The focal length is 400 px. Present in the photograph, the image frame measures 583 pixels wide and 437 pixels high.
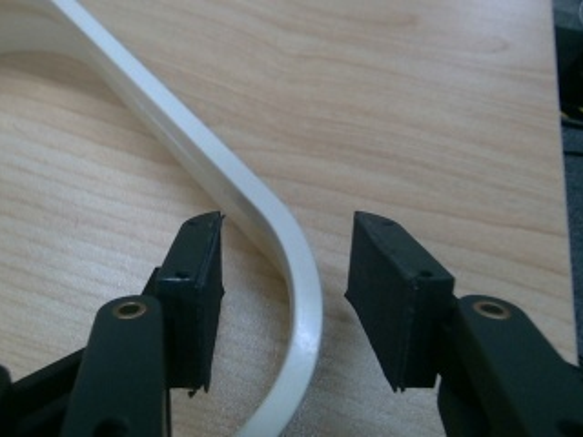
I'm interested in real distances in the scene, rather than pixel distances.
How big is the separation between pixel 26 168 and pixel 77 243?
35 millimetres

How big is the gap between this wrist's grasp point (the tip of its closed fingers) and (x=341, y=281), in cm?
2.5

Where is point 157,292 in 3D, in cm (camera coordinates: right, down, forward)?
(-2.4, 1.3, 6.9)

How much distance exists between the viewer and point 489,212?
14.3 cm

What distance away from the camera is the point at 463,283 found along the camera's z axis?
130 mm

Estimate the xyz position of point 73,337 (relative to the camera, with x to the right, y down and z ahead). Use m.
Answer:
(-0.062, 0.034, 0.107)

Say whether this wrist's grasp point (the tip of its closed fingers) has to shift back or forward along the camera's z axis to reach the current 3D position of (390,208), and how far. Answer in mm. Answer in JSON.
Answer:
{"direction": "forward", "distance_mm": 26}

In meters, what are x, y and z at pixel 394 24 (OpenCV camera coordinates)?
(0.047, -0.089, 0.186)

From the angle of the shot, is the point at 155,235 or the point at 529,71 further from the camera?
the point at 529,71

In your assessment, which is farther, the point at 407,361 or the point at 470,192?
the point at 470,192

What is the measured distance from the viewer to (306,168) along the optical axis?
0.142 metres

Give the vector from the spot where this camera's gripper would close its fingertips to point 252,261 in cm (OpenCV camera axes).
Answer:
(-1.0, 0.7, 1.1)

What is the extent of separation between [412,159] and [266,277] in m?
0.071

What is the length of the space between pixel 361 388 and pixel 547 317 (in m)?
0.063

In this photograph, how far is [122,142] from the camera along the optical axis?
5.38 inches

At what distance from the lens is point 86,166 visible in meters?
0.130

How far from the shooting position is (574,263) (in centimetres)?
86.9

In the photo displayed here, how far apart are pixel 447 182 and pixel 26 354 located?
145 mm

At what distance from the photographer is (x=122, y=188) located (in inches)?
5.04

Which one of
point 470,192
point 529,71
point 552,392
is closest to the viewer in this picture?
point 552,392

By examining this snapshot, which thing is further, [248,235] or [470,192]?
[470,192]

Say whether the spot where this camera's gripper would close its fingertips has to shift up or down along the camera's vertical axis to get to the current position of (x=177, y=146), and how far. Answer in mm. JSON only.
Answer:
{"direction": "up", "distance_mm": 30}

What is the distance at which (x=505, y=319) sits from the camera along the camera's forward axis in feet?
0.225

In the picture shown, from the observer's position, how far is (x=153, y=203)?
127 mm

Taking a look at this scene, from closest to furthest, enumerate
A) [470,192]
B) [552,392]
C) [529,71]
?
[552,392] < [470,192] < [529,71]

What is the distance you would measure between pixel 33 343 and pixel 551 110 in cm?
20.6

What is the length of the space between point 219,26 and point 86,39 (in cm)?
6.3
